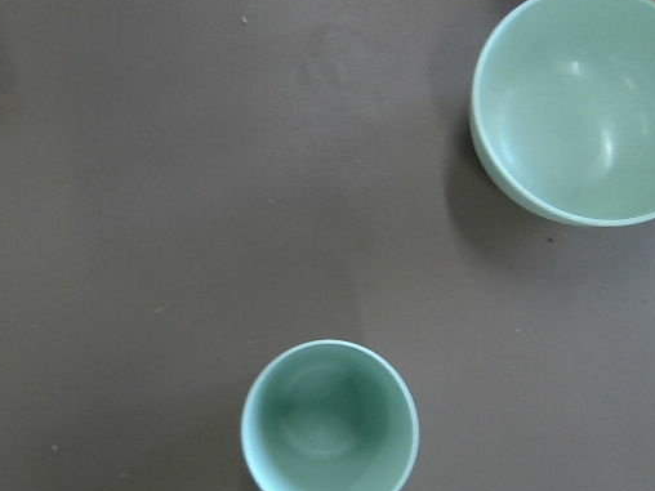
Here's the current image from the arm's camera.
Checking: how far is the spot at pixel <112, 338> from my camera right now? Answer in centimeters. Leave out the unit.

34.1

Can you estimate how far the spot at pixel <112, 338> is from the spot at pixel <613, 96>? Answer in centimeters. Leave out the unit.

32.8

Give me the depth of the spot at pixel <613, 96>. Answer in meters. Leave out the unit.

0.360

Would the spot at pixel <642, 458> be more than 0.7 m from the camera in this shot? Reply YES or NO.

NO.

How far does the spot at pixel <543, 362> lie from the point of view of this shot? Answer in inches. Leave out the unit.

13.8

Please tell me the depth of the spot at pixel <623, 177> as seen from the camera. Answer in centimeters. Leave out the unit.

35.0

